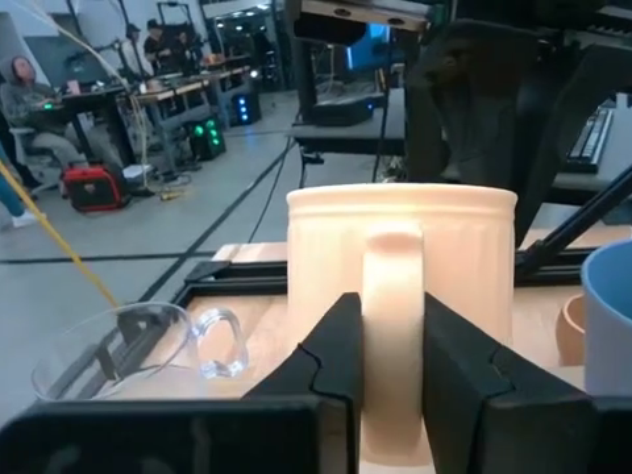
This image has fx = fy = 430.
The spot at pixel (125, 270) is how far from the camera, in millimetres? Close to 2744 mm.
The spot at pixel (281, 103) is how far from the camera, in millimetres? Close to 5515 mm.
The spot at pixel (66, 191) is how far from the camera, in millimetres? Close to 3803 mm.
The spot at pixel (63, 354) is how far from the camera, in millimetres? Close to 218 mm.
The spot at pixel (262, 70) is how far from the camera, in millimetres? Close to 5099 mm.
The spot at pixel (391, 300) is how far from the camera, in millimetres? Close to 91 mm.
